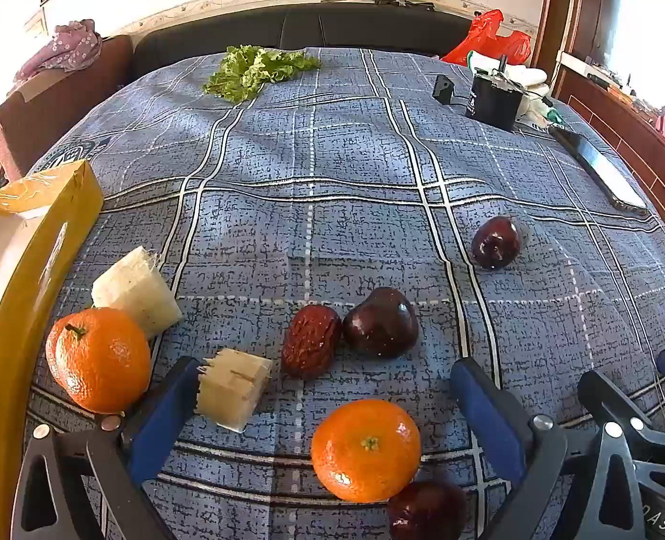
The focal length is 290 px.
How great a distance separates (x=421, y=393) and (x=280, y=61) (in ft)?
1.315

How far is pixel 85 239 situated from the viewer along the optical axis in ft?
0.499

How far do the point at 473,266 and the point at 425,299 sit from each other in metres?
0.039

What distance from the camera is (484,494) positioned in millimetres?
77

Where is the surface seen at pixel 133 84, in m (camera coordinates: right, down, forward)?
(-0.368, -0.348, 0.366)

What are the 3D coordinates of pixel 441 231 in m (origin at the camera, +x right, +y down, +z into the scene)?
(0.063, -0.023, 0.159)

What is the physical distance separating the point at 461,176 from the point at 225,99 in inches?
10.72

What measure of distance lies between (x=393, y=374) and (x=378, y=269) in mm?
52

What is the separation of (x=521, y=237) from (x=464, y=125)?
5.61 inches

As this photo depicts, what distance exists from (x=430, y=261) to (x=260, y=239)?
89mm

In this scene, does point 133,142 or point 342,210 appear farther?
point 133,142

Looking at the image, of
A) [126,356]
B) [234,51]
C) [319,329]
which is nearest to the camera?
[126,356]

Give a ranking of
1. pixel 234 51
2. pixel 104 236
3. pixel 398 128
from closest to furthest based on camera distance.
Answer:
pixel 104 236, pixel 398 128, pixel 234 51

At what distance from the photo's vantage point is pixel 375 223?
16.0 cm

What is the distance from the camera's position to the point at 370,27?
96.3 cm

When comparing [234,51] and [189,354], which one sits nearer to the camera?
[189,354]

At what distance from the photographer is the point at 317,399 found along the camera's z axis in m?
0.104

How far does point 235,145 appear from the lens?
205 mm

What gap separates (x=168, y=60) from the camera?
39.36 inches

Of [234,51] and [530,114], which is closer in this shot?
[530,114]

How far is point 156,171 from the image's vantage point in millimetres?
192

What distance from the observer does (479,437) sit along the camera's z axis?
0.078m

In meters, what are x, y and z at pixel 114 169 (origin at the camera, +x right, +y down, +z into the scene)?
(-0.198, -0.093, 0.200)
